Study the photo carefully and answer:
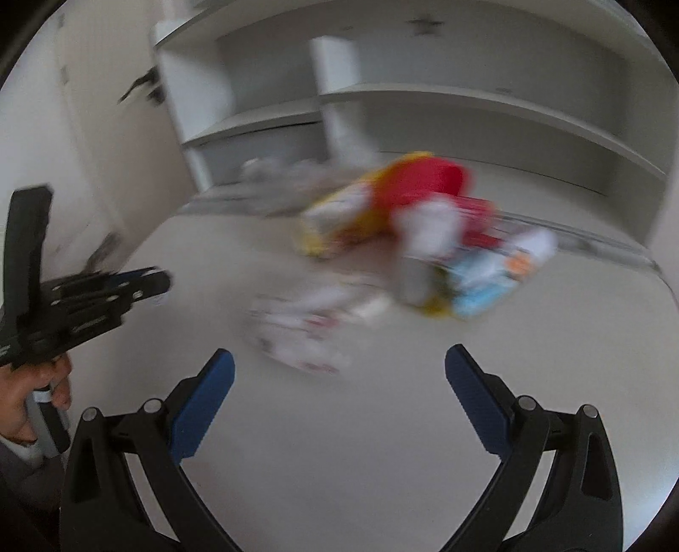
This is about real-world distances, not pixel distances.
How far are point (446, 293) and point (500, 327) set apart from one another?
0.053 m

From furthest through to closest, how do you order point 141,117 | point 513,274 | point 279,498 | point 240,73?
point 141,117 > point 240,73 > point 513,274 > point 279,498

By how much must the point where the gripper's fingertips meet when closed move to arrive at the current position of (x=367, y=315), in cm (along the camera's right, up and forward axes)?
(1.9, 0.9, 5.8)

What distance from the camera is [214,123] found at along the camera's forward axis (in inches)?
14.69

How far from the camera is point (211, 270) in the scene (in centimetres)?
24.7

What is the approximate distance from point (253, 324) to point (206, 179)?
1.071 feet

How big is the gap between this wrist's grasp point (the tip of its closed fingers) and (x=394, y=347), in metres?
0.053

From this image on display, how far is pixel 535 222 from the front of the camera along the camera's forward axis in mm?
241

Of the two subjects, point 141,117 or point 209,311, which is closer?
point 209,311

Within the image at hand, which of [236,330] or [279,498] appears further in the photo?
[236,330]

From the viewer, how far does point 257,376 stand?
16.2 cm

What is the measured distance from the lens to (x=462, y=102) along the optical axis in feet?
0.652

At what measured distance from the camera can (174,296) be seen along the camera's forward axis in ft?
0.739

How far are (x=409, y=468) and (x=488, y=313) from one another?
0.123m

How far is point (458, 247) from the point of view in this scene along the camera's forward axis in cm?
16.0

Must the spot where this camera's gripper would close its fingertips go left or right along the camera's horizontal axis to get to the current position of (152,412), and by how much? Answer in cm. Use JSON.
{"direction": "left", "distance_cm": 5.7}

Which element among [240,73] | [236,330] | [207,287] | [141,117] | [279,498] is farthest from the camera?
[141,117]

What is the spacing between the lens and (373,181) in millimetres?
197

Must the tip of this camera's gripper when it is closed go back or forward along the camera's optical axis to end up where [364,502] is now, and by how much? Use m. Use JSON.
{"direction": "back", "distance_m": 0.029}

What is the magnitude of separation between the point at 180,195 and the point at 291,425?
0.742m

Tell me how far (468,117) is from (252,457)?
475mm

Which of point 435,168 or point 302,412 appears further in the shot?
point 435,168

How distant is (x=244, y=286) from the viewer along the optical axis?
22.4cm

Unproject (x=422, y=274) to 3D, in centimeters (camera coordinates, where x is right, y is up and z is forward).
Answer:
(5.5, 0.2, 16.8)

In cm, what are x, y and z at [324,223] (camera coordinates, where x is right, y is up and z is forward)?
(-1.1, 4.1, 19.6)

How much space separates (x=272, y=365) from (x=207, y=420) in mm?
94

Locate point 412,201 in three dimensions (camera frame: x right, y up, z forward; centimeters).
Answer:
(5.4, 5.6, 18.4)
